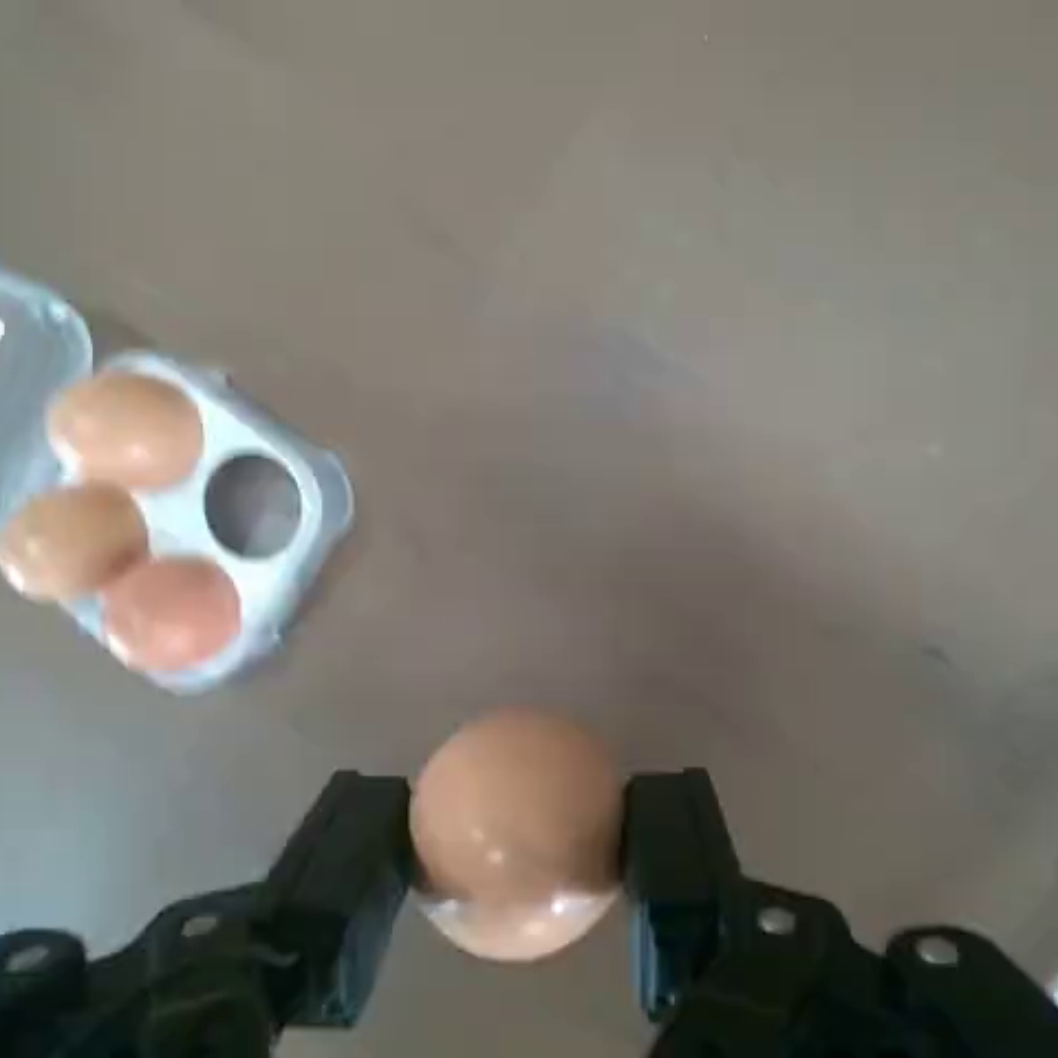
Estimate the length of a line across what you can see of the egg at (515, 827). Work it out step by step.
True span: about 3.7 cm
Edge pixels: (515, 710), (515, 962)
Apparent span = 962 - 710 = 252 px
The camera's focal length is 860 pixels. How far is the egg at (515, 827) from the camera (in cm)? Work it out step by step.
Depth = focal length * true span / apparent span = 860 * 3.7 / 252 = 12.6 cm
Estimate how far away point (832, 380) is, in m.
0.30
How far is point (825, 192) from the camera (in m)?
0.29
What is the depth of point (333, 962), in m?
0.10
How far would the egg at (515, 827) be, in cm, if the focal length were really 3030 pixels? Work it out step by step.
Depth = focal length * true span / apparent span = 3030 * 3.7 / 252 = 44.5 cm
